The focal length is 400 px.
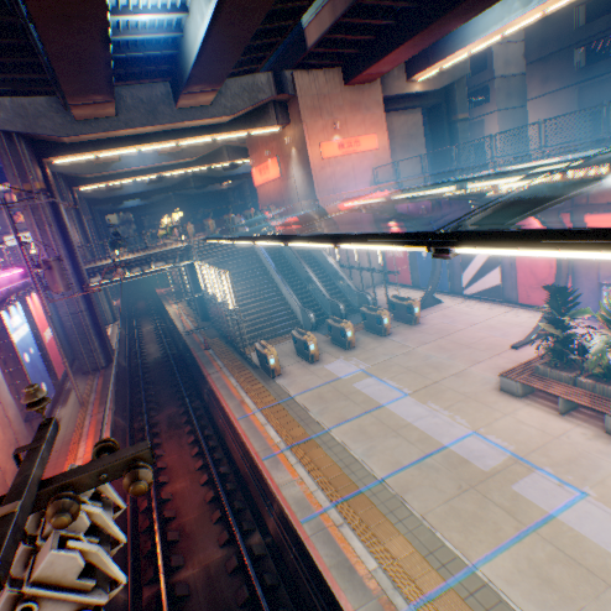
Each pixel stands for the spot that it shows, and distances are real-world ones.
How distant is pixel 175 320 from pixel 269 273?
10897 mm

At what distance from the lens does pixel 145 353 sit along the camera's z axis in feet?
98.1

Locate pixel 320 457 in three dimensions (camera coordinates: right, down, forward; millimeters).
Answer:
(450, 4512, 11687)

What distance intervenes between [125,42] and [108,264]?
46.4ft

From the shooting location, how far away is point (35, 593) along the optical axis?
1709mm

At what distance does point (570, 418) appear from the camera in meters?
11.2

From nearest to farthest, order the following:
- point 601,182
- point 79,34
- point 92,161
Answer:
1. point 601,182
2. point 79,34
3. point 92,161

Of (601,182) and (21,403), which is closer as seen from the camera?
(601,182)

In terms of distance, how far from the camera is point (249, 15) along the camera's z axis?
14229 mm

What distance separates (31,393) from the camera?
8.05 ft

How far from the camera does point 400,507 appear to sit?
30.5 feet

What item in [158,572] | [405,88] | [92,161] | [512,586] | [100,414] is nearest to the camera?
[512,586]

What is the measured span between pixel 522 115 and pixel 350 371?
39.9 metres

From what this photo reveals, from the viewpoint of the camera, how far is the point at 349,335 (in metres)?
18.8

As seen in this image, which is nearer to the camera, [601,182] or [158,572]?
[601,182]

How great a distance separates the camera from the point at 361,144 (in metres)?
27.9

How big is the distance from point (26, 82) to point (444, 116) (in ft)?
94.0

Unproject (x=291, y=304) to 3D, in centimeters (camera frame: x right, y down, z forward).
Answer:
(-91, -1, 2469)

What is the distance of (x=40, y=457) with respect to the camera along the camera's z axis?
2123 millimetres

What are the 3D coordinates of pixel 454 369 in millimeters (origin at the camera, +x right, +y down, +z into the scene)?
(5690, 2454, 15255)

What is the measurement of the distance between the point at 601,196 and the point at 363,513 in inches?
580

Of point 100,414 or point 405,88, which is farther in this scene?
point 405,88

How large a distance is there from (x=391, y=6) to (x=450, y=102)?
14580 millimetres
